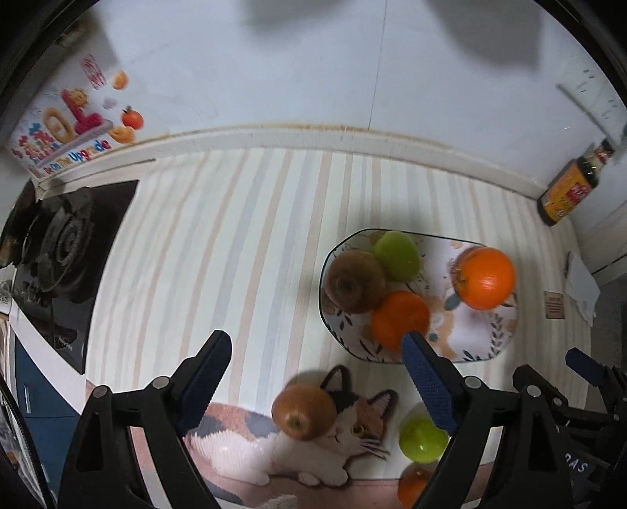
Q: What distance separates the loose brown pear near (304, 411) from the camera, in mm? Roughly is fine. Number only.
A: 187
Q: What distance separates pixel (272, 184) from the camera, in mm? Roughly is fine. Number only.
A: 348
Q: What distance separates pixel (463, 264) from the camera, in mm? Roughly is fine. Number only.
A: 240
